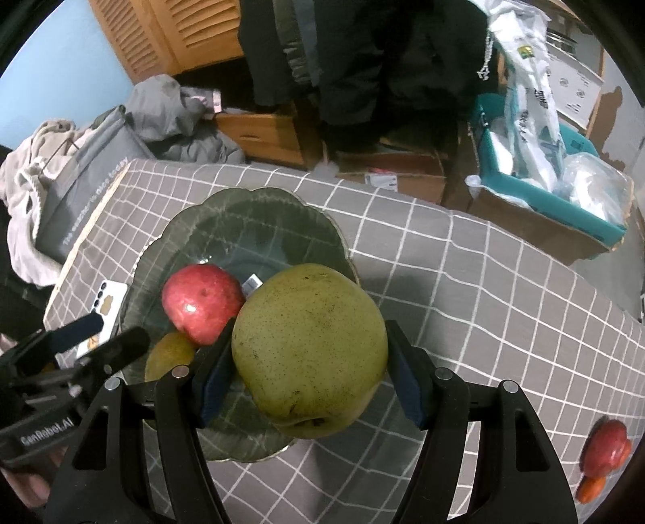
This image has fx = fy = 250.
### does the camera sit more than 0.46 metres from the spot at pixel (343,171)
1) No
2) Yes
2)

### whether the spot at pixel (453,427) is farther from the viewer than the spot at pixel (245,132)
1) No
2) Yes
1)

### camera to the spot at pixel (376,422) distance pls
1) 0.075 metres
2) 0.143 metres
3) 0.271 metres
2)

